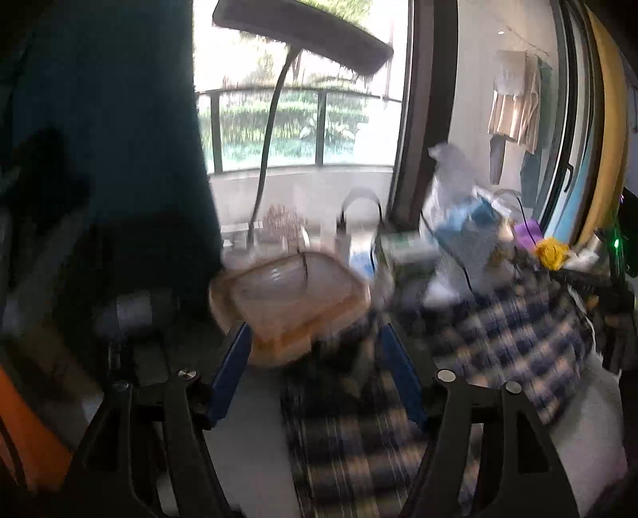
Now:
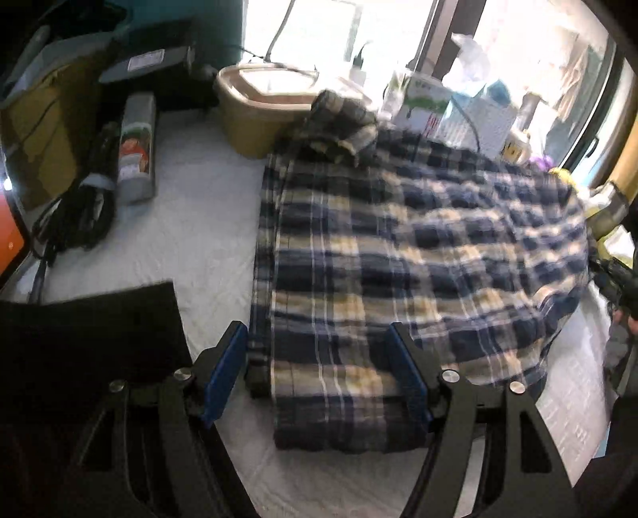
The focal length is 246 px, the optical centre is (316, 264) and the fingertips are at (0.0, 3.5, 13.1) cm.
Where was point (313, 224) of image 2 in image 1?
[333, 454]
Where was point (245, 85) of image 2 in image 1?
[240, 319]
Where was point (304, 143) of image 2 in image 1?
[311, 376]
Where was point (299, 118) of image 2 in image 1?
[302, 355]
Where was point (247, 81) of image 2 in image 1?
[240, 311]
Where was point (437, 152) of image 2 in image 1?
[431, 322]
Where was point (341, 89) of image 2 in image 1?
[334, 282]
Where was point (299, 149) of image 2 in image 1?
[306, 382]
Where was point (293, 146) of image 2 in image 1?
[301, 379]
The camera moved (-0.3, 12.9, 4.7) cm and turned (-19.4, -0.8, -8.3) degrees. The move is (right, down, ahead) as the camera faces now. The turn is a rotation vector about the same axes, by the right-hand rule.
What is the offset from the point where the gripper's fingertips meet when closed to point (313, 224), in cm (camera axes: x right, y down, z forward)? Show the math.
Same point in image 1: (333, 454)
Lens distortion: too large to triangulate
Depth by eye: about 15.0 cm
Right of the camera = (x - centre x) * depth / focal length = (313 - 316) * 15.0 / 246 = -0.2 cm
Down from the camera = (y - centre y) * depth / focal length = (224 - 264) * 15.0 / 246 = -2.4 cm
Offset = (right, down, depth) - fingertips = (-0.2, -2.4, 15.0) - (0.0, 3.5, 13.1) = (-0.2, -5.9, 1.9) cm
Between the fingers? no
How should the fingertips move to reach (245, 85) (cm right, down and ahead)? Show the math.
Same point in image 1: (240, 319)
Lens distortion: too large to triangulate
Depth by eye: about 17.7 cm
Right of the camera: about -6.6 cm
Down from the camera: about -16.7 cm
Offset = (right, down, depth) - fingertips = (-6.6, -16.7, 17.7) - (0.0, 3.5, 13.1) = (-6.6, -20.2, 4.6) cm
Between the fingers? no
